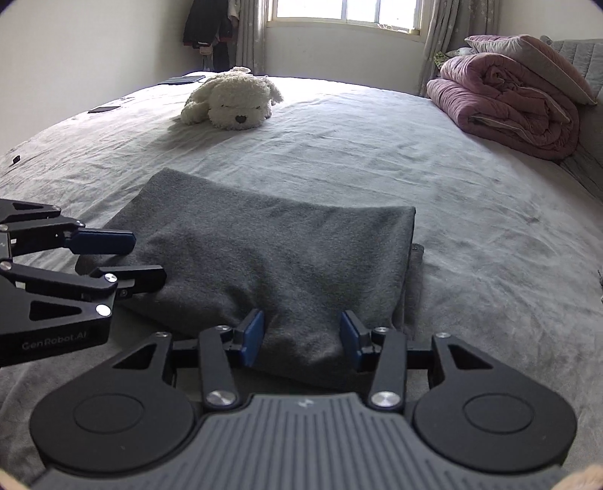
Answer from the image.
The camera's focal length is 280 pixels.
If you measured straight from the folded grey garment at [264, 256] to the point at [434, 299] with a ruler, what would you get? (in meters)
about 0.136 meters
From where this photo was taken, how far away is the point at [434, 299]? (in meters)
about 0.204 meters
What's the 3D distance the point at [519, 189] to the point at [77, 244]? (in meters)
about 0.641 meters
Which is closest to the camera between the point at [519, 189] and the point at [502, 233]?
the point at [502, 233]
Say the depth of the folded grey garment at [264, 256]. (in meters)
about 0.190 meters
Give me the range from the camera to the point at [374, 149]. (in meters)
about 0.465 meters
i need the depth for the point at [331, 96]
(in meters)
about 0.892 meters
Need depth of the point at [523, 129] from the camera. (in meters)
about 0.659 meters
